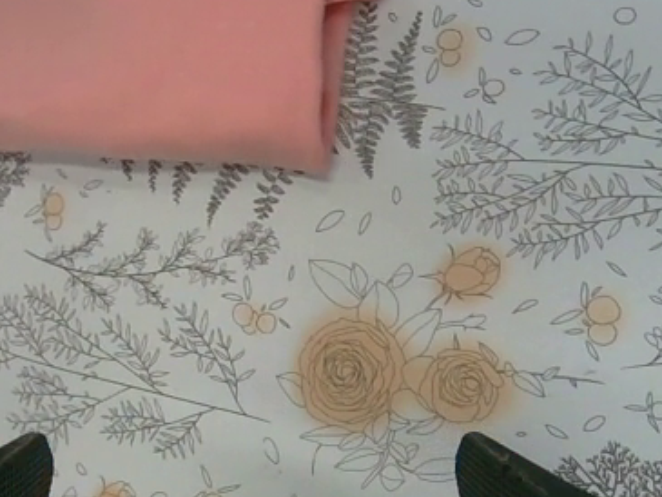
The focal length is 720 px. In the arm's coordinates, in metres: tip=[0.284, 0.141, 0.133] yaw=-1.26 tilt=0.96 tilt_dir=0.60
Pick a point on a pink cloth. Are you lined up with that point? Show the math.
Pink cloth: at (138, 37)
Where the gripper would land, going straight down: (381, 421)
Gap right in the image ≈ -0.088 m
Gap up in the image ≈ 0.148 m
Image right, in the arm's axes = (cos(yaw), sin(yaw)) = (cos(-1.26), sin(-1.26)) = (0.306, -0.952)
Image up, in the arm's axes = (-sin(yaw), cos(yaw)) = (0.952, 0.306)
Move = gap right × image right + gap up × image up = -0.088 × (0.306, -0.952) + 0.148 × (0.952, 0.306) = (0.114, 0.129) m
New position = tip + move = (0.284, 0.141) + (0.114, 0.129) = (0.398, 0.270) m
Distance to move = √(0.114² + 0.129²) = 0.172 m
Lined up (within 0.02 m)? 0.172 ≥ 0.02, so no
